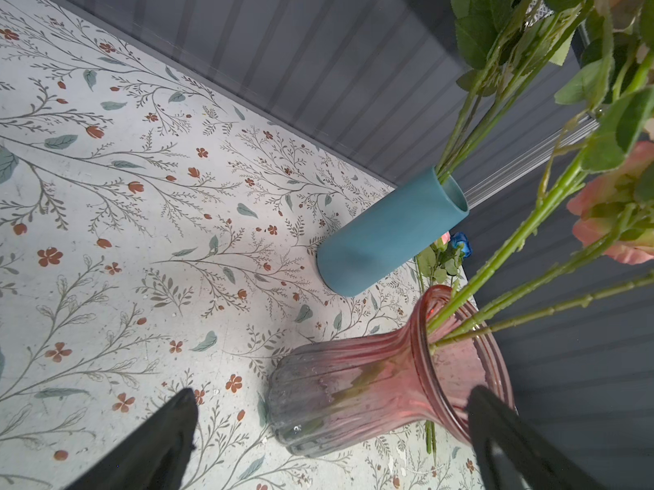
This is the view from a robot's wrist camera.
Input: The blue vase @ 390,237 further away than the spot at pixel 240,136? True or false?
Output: false
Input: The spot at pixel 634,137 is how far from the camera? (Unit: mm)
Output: ~119 mm
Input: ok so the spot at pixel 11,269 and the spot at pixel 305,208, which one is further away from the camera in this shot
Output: the spot at pixel 305,208
